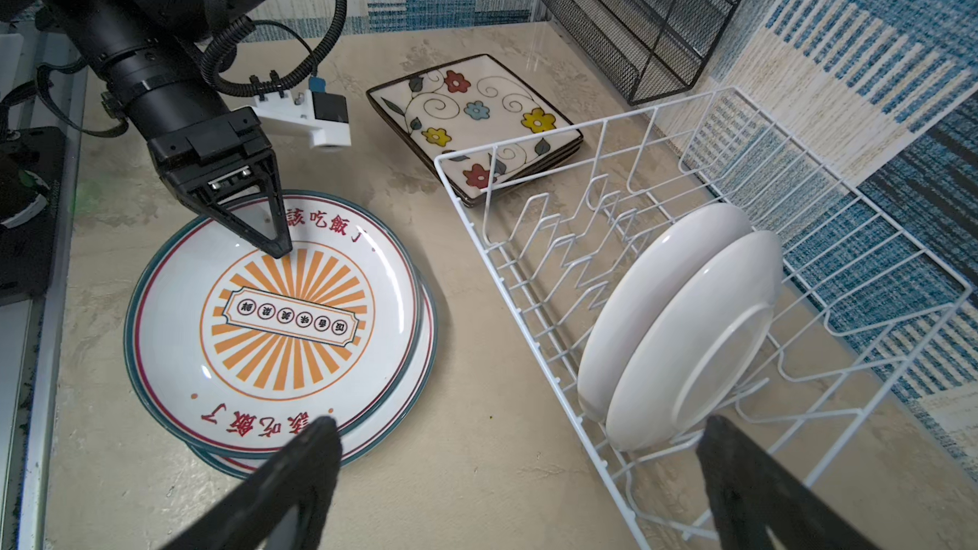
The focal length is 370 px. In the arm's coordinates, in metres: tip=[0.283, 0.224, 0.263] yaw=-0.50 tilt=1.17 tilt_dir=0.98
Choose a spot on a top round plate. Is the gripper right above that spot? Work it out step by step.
Top round plate: pixel (272, 316)
Going straight down, the gripper lands at: (451, 523)
Error right in the picture ≈ -0.176 m
Error up in the picture ≈ 0.134 m
Picture right, in the arm's axes = (cos(yaw), sin(yaw)) = (cos(-0.50), sin(-0.50)) = (0.878, -0.479)
Picture up, in the arm's axes = (-sin(yaw), cos(yaw)) = (0.479, 0.878)
Move = error right · picture right + error up · picture up = -0.176 · (0.878, -0.479) + 0.134 · (0.479, 0.878) = (-0.090, 0.202) m
Target = tip + move = (0.283, 0.224) + (-0.090, 0.202) = (0.193, 0.426) m
Length of the move = √((-0.090)² + 0.202²) = 0.221 m
Lined up (within 0.02 m)? 0.221 ≥ 0.02, so no
